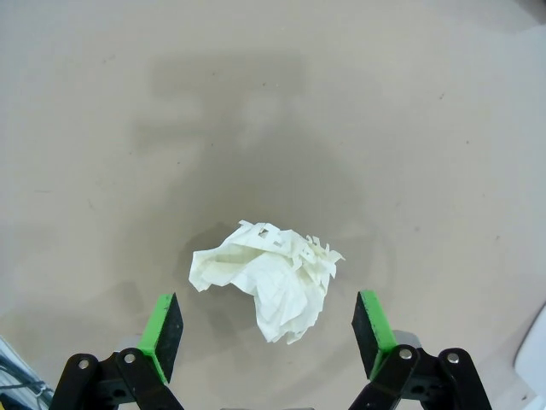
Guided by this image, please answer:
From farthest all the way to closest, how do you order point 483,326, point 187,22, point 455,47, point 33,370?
1. point 483,326
2. point 33,370
3. point 455,47
4. point 187,22

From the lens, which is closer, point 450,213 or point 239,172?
point 239,172

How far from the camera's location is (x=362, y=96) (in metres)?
0.158

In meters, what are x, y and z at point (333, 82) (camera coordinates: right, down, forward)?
(0.032, -0.070, 0.153)

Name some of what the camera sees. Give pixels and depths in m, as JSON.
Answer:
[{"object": "crumpled paper", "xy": [268, 278], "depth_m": 0.137}]

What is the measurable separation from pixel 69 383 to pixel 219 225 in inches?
4.44

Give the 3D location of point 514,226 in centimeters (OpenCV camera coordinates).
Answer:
(20.3, 1.1, 20.3)

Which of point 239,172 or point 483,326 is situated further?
point 483,326

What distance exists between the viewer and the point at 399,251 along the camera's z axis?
189mm

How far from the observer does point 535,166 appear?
0.625 ft

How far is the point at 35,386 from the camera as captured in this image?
6.96 inches

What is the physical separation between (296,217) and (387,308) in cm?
9.8

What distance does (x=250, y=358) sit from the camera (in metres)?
0.197

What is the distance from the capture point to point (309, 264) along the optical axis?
0.140 metres

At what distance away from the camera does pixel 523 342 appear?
25.7 centimetres

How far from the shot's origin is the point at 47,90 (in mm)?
130

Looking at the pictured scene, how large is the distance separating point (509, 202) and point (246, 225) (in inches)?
8.11

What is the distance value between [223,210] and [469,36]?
198mm
